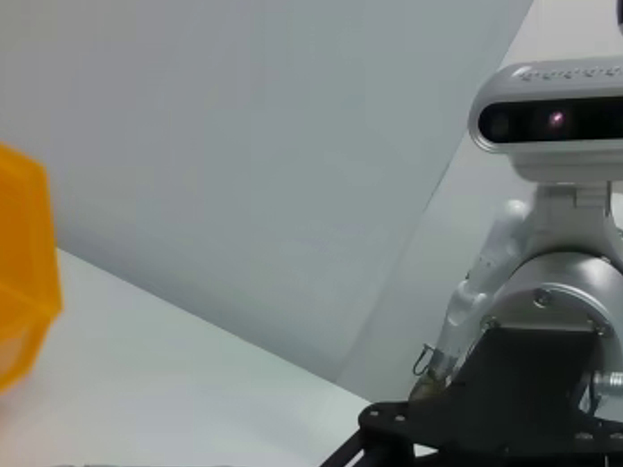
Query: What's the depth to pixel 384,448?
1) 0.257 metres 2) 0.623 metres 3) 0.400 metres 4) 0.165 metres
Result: 3)
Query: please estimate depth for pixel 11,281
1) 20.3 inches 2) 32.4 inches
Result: 1)
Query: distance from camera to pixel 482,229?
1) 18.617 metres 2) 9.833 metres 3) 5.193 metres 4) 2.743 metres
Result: 4)
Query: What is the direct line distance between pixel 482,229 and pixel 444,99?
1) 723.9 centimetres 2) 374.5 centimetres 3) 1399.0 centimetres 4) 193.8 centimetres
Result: 4)
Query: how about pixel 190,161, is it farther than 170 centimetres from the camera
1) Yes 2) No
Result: 2)
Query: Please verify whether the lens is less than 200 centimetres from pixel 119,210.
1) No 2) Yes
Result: 2)
